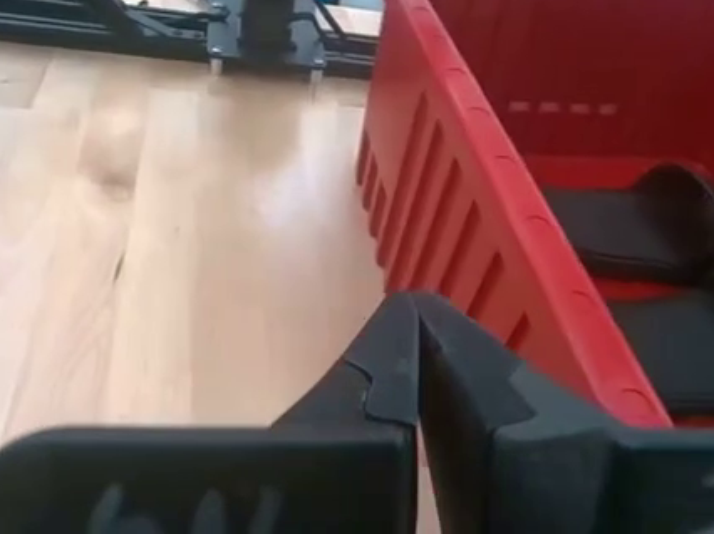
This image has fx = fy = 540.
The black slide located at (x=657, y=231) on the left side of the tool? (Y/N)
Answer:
N.
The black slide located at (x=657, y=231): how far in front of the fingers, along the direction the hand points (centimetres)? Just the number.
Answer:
33.1
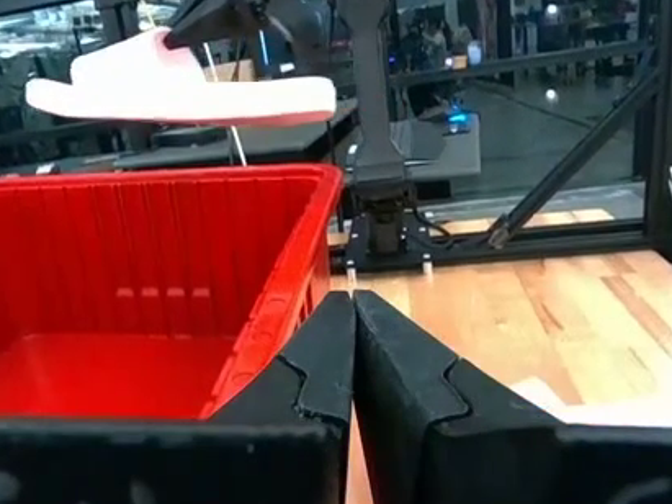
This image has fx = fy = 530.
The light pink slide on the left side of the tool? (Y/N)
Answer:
Y.
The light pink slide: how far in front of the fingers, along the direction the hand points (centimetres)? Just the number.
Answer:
34.3
